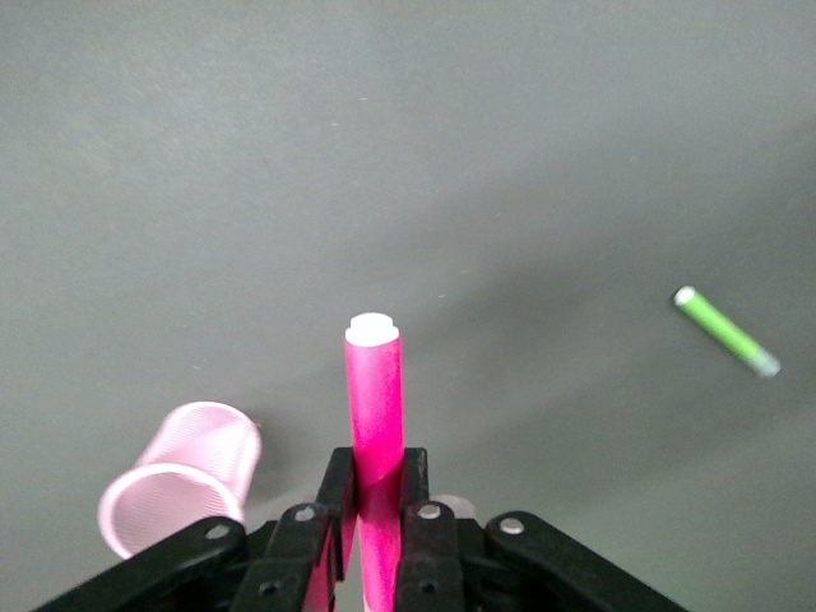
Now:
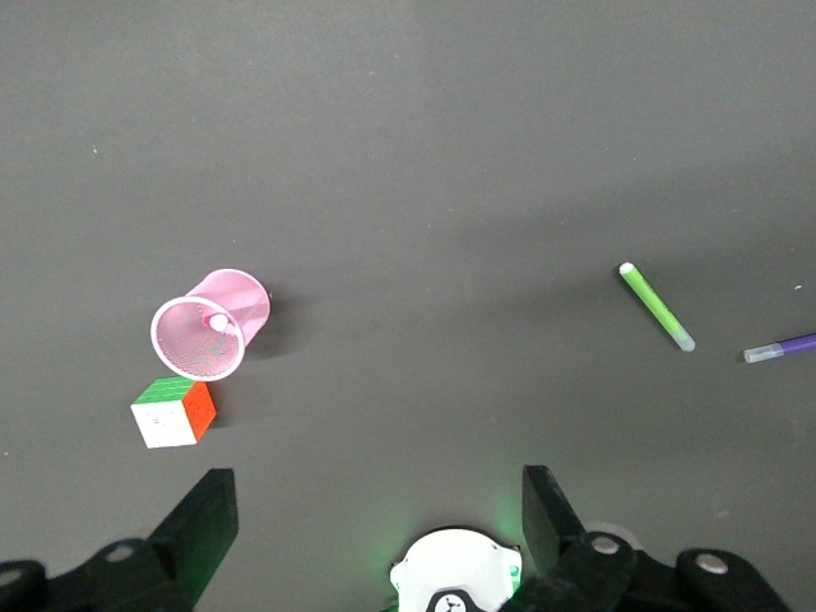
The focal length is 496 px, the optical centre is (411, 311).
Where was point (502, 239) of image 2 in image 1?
[534, 292]
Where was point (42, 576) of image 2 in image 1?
on the gripper
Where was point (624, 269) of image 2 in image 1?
[682, 297]
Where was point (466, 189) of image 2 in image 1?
[479, 242]
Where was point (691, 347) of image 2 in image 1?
[775, 369]
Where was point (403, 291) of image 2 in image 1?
[424, 381]
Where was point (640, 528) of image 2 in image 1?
[755, 589]
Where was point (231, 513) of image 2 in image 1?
on the gripper
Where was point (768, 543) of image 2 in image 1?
out of view
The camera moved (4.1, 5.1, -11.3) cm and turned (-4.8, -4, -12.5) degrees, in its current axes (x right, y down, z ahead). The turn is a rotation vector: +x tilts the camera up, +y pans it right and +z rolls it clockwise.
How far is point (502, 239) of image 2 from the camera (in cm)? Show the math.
Same point in image 1: (534, 292)
Lens distortion: small
Corrected for the turn = (534, 292) rotated by (4.8, 4, 12.5) degrees = (578, 281)
Shift in x = 578 - 502 = 76 px
Pixels from centre = 578 - 411 = 167 px
Depth = (focal length × move right - pixels from centre × move ahead) / shift = (496 × 4.1 - 167 × (-11.3)) / 76 = (2033.6 - (-1887.1)) / 76 = 3920.7 / 76 = 51.6 cm
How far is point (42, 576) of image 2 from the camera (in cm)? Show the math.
Same point in image 1: it moves with the camera, so can't triangulate
Depth ≈ 10.1 cm
